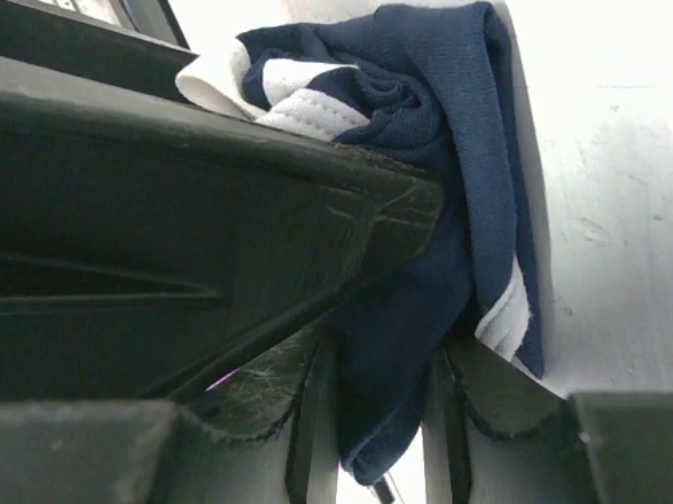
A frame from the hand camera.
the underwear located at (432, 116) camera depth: 8.8 cm
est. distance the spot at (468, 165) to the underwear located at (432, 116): 0.9 cm
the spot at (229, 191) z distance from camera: 7.3 cm
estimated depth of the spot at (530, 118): 8.2 cm
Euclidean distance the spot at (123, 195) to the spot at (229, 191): 1.2 cm
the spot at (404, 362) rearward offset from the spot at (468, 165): 2.0 cm
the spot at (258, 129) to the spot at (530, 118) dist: 3.9 cm
